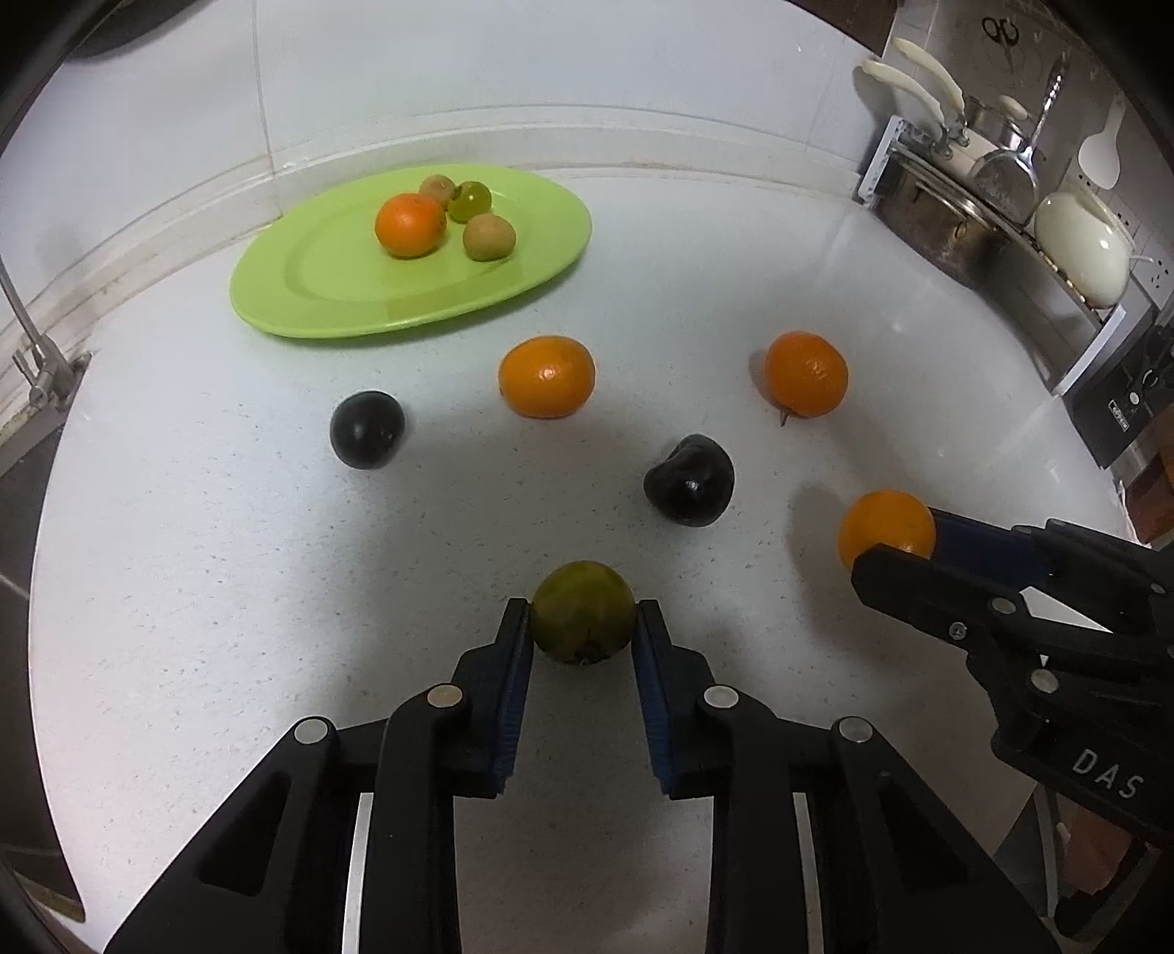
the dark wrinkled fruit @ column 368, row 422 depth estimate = 138 mm
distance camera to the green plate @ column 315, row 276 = 204 mm
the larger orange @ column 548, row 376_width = 35 mm
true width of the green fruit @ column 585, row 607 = 27 mm
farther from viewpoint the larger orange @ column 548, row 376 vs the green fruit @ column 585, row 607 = The larger orange
